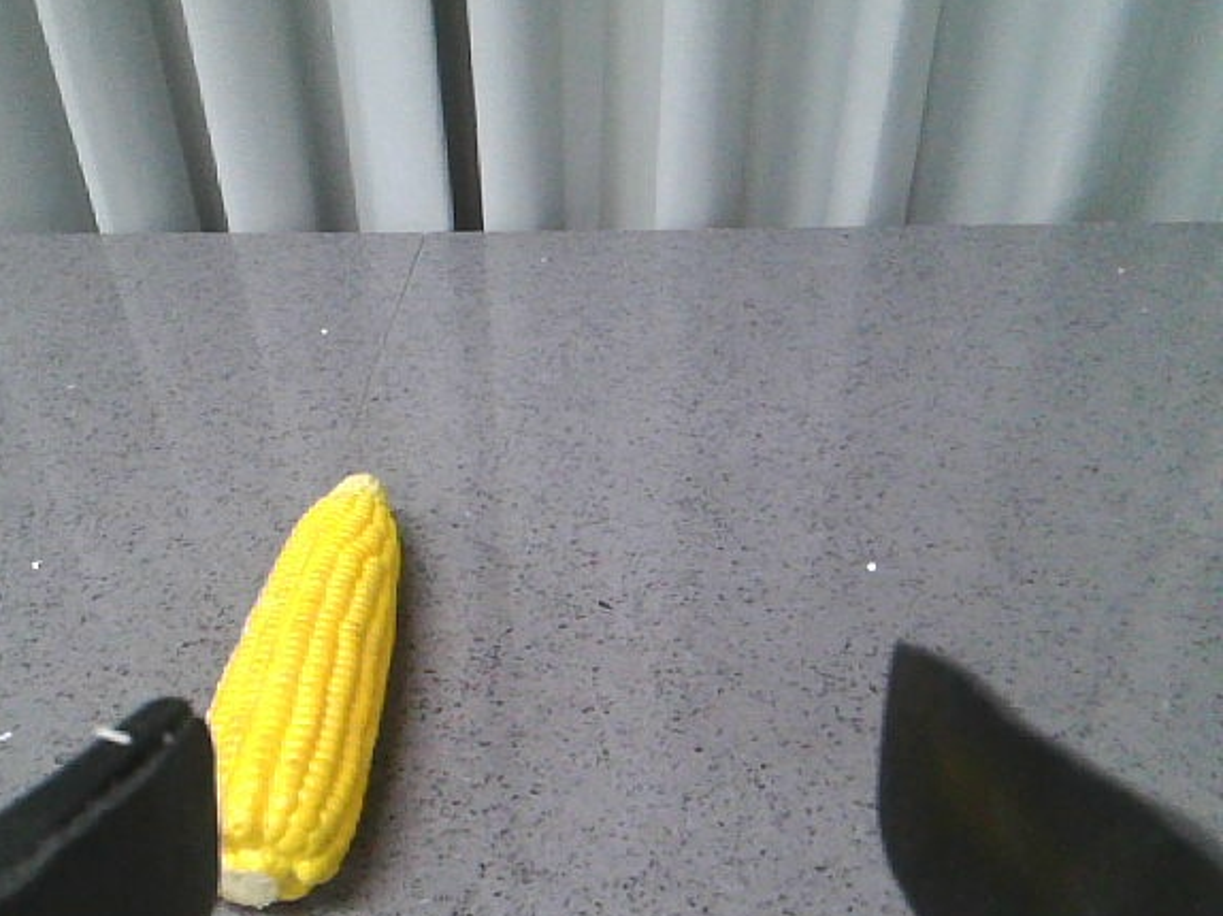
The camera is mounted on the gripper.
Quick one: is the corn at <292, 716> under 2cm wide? No
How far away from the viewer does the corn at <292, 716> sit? Around 0.300m
